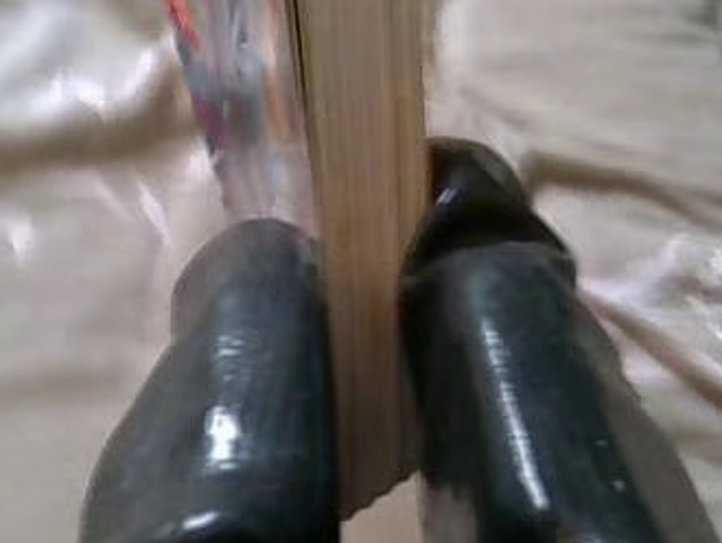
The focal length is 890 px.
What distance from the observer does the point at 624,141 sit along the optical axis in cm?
40.2

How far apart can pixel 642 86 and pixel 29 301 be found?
29.6cm

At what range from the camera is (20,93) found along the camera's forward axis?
15.88 inches

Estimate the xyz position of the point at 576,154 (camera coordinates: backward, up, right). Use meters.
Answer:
(-0.398, 0.052, 0.096)

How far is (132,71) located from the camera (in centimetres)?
41.1

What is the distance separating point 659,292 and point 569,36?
150mm

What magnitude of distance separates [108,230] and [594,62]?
0.244m

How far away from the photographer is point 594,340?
0.231 feet

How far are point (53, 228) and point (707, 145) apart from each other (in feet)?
0.961

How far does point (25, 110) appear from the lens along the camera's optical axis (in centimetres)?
39.8

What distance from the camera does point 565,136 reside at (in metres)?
0.404

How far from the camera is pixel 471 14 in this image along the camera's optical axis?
0.447m

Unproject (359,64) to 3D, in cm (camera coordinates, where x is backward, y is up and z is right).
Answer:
(-7.2, 1.7, 0.0)

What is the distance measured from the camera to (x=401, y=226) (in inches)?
3.03

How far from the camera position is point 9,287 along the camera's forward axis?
1.171ft

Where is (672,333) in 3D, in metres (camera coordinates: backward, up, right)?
(-0.347, -0.025, 0.124)

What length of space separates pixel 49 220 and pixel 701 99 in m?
0.303
